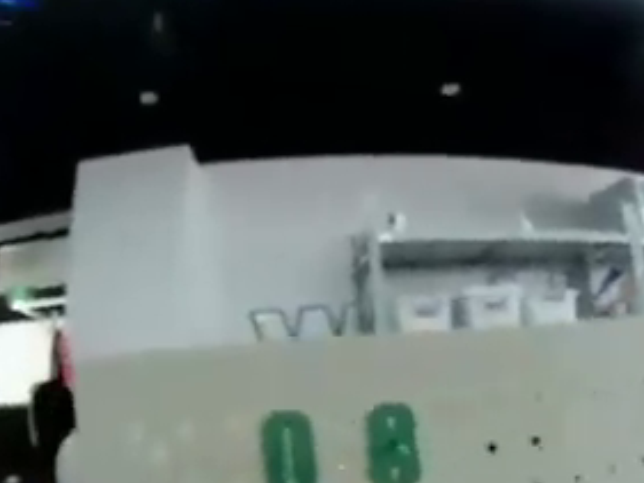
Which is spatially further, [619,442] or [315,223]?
[315,223]

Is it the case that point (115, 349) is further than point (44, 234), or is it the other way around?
point (44, 234)

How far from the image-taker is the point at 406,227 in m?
2.28

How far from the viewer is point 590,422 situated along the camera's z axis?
0.23 meters

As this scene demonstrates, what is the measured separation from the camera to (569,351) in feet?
0.79

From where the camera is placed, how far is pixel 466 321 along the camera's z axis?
2138mm

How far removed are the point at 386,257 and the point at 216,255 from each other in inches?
39.63

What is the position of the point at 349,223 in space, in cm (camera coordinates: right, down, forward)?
(15.9, -10.8, 287.5)

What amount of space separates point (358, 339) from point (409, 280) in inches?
100.64

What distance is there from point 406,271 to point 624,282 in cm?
150.5

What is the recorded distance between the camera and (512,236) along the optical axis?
227.9 centimetres

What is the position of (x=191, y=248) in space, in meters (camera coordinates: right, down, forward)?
(-0.743, 0.017, 2.711)

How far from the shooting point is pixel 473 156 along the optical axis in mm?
3001

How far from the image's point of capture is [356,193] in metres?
2.93

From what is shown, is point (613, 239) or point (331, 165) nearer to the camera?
point (613, 239)

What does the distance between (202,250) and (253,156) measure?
2.131ft

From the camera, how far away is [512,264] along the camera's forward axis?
2.74 m

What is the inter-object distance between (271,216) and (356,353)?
2.68 m

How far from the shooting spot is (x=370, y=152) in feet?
9.75

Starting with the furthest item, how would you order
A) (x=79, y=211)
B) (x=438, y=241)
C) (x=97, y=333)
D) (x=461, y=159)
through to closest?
(x=461, y=159), (x=79, y=211), (x=97, y=333), (x=438, y=241)

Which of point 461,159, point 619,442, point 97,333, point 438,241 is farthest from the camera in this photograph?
point 461,159

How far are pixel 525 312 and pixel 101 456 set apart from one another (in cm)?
229.1

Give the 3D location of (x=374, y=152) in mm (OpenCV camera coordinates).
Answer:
(309, -558, 2989)
